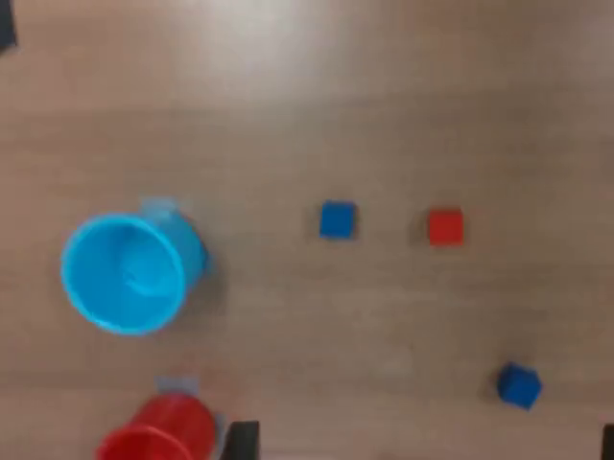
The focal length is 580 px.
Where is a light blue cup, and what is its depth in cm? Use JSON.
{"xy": [130, 265], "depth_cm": 53.5}
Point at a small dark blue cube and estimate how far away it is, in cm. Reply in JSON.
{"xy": [519, 385], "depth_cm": 48.7}
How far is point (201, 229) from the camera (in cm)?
52.3
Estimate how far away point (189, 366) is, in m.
0.555
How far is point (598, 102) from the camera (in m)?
0.456
